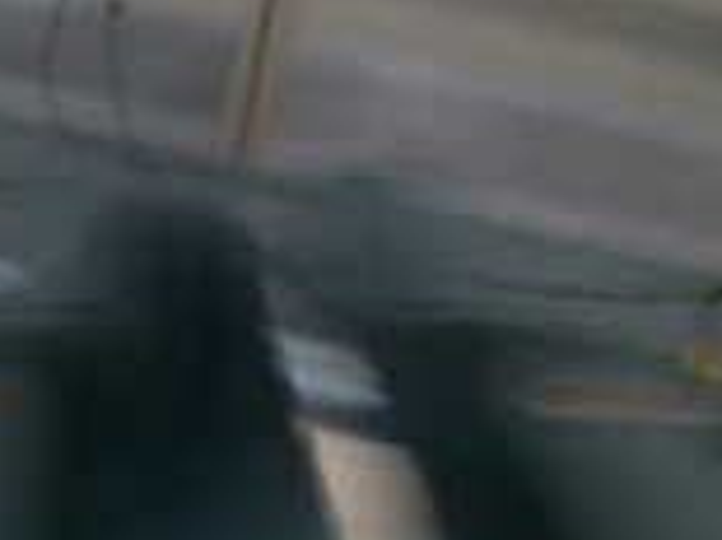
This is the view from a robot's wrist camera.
The spot at pixel 272,100 is it farther from camera than the spot at pixel 356,109?
no
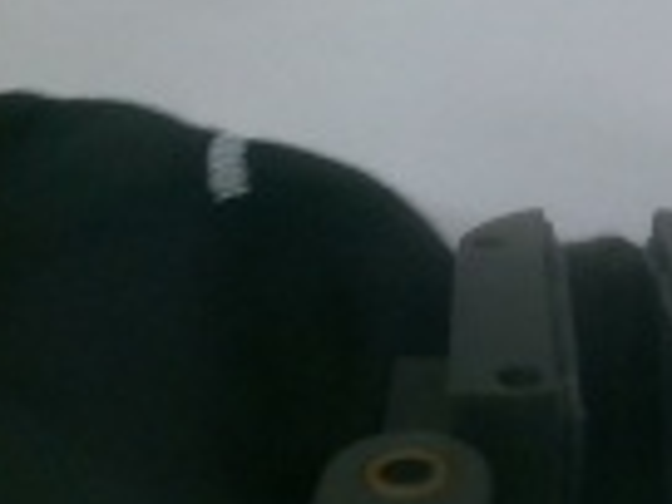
The spot at pixel 353,496 is it farther from camera than the spot at pixel 550,42?
no
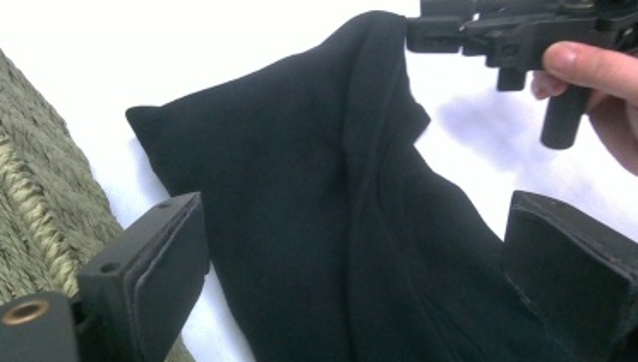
The spot at pixel 397,292 is it farther from camera than the spot at pixel 273,42?
no
